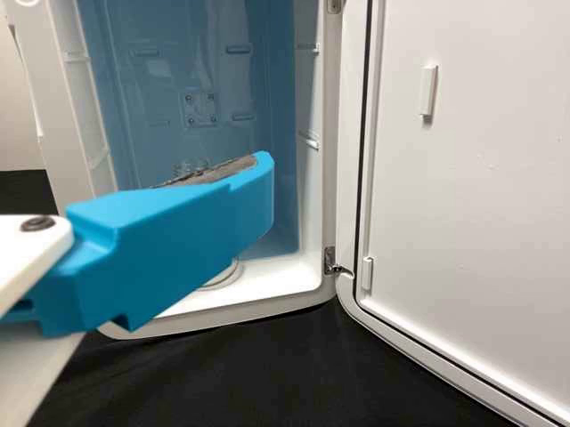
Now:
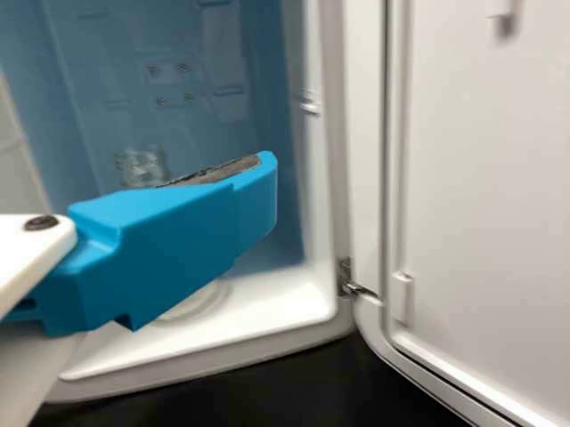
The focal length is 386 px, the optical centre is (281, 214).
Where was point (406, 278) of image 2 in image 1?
[369, 259]
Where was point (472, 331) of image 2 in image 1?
[408, 293]
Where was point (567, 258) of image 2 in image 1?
[457, 247]
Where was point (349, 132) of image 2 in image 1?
[338, 163]
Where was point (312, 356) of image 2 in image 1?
[303, 315]
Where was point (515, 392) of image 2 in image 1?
[431, 330]
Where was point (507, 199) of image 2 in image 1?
[427, 213]
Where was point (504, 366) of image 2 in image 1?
[425, 314]
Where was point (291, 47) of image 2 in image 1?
[301, 100]
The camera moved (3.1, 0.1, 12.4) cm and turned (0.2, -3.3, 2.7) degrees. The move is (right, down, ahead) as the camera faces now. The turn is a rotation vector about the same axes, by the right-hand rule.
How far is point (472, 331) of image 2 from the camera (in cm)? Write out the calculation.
In image 1: (408, 293)
Lens distortion: small
With the camera's turn undone = (408, 293) rotated by (-0.2, 3.3, -2.7) degrees = (437, 289)
Disparity in y = 289 - 331 = -42 px
Pixels from centre = 289 - 214 = 75 px
Depth = (focal length * move down - pixels from centre * move ahead) / disparity = (386 * 0.1 - 75 * 12.4) / (-42) = (38.6 - 930) / (-42) = -891.4 / (-42) = 21.2 cm
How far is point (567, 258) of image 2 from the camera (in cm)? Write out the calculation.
In image 1: (457, 247)
Lens distortion: small
With the camera's turn undone = (457, 247) rotated by (-0.2, 3.3, -2.7) degrees = (486, 240)
Disparity in x = 486 - 567 = -81 px
Pixels from centre = 486 - 281 = 205 px
Depth = (focal length * move right - pixels from centre * move ahead) / disparity = (386 * 3.1 - 205 * 12.4) / (-81) = (1196.6 - 2542) / (-81) = -1345.4 / (-81) = 16.6 cm
